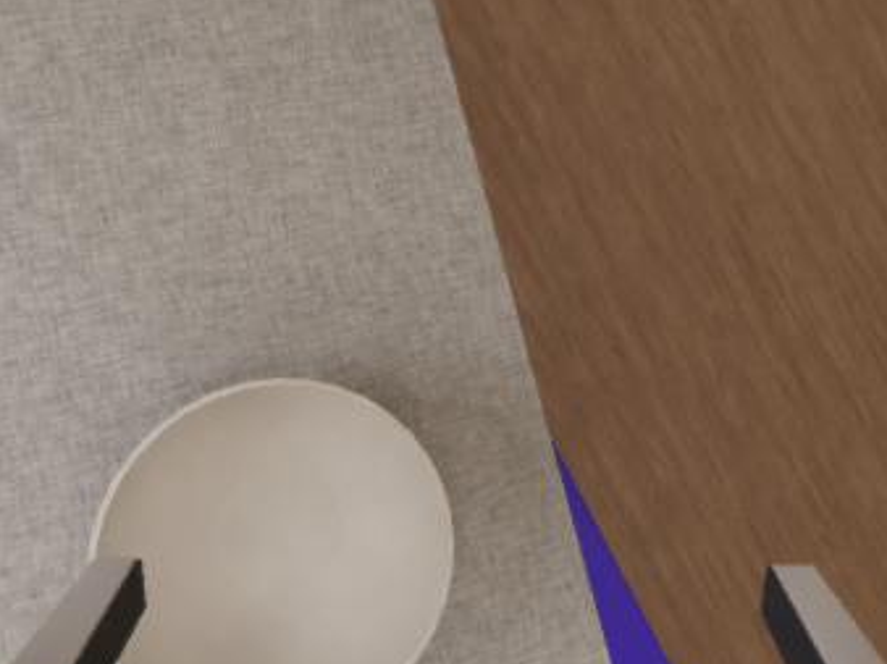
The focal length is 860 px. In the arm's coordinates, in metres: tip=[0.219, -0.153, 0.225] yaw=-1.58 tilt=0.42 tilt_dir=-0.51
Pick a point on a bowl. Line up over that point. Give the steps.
Bowl: pixel (276, 560)
Going straight down, the gripper lands at: (336, 414)
Gap right in the picture ≈ -0.027 m
Gap up in the picture ≈ -0.077 m
Picture right, in the arm's axes = (cos(yaw), sin(yaw)) = (cos(-1.58), sin(-1.58)) = (-0.009, -1.000)
Picture up, in the arm's axes = (-sin(yaw), cos(yaw)) = (1.000, -0.009)
Move = gap right * picture right + gap up * picture up = -0.027 * (-0.009, -1.000) + (-0.077) * (1.000, -0.009) = (-0.077, 0.028) m
New position = tip + move = (0.219, -0.153) + (-0.077, 0.028) = (0.142, -0.125) m
Distance to move = sqrt((-0.077)^2 + 0.028^2) = 0.082 m
Already lined up (within 0.02 m)? 0.082 >= 0.02, so no
